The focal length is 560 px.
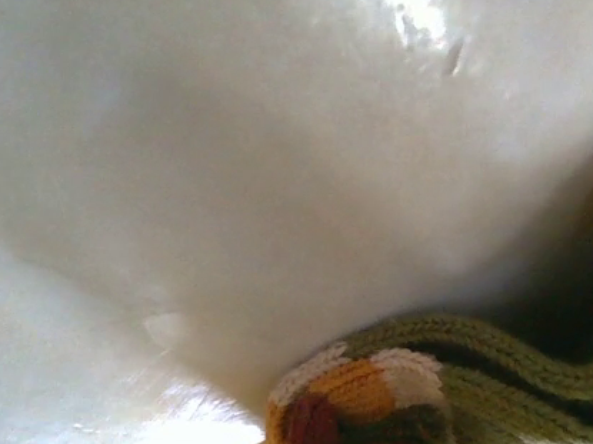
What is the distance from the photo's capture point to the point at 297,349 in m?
0.068

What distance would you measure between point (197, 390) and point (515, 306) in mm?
44

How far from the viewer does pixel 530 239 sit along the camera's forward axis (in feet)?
0.218

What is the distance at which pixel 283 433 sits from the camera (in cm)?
7.1

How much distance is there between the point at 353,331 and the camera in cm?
6.9

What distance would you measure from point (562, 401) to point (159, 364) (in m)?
0.050

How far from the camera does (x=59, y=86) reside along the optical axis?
0.137 feet

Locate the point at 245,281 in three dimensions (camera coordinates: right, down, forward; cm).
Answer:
(-0.5, 0.6, 5.8)

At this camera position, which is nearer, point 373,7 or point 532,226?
point 373,7

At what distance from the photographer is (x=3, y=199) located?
0.046 m

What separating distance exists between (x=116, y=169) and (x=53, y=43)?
11 millimetres

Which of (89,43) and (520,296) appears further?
(520,296)

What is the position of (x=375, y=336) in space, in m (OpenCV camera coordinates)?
(0.010, 0.014, 0.069)

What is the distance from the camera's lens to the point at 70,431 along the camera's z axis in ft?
0.222

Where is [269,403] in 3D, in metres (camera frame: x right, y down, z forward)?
(-0.003, 0.023, 0.072)

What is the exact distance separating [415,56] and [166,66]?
19 mm

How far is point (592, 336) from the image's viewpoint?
0.267 feet

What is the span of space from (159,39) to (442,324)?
0.047m

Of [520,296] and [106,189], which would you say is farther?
[520,296]

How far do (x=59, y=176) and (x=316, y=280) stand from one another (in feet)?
0.089

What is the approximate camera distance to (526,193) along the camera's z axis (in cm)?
6.1
